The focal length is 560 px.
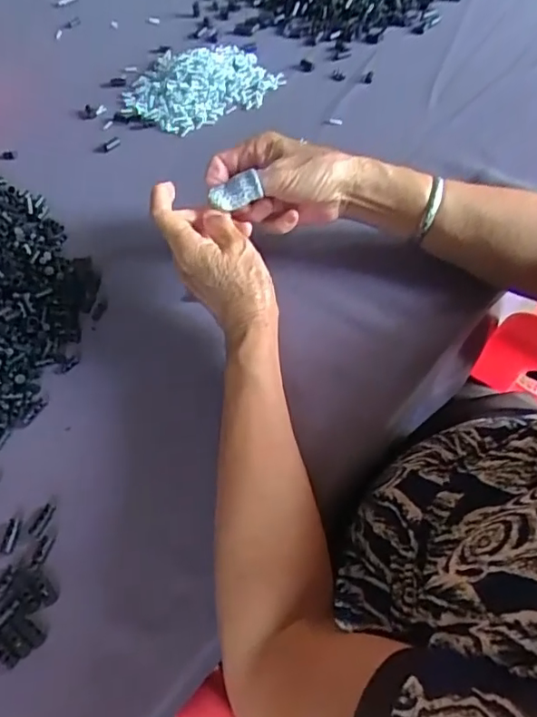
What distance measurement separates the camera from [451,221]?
457 millimetres

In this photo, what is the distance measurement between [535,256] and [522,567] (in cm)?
30.4

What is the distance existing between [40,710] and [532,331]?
0.478m

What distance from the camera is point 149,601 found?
38.1cm

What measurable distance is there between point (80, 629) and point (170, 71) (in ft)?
2.003

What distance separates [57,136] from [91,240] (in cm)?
18.5

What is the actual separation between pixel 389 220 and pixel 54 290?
0.307 m

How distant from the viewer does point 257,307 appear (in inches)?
16.17

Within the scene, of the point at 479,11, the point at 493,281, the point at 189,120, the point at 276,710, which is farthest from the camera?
the point at 479,11

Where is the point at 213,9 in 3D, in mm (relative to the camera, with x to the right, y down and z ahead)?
(-76, -484, 777)

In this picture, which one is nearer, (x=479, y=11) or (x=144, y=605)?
(x=144, y=605)

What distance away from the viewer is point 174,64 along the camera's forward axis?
678mm

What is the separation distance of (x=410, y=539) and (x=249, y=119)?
0.525m

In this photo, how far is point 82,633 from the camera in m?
0.370

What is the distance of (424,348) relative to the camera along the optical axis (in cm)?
45.6

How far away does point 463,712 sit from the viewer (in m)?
0.190

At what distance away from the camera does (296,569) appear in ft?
1.096

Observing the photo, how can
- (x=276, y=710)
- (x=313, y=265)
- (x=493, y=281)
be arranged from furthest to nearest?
(x=313, y=265), (x=493, y=281), (x=276, y=710)

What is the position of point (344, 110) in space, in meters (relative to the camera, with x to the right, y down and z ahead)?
(0.086, -0.283, 0.639)

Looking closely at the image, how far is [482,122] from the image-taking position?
24.02 inches

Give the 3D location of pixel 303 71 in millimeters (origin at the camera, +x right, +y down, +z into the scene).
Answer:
(43, -355, 691)

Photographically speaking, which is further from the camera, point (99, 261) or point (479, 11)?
point (479, 11)
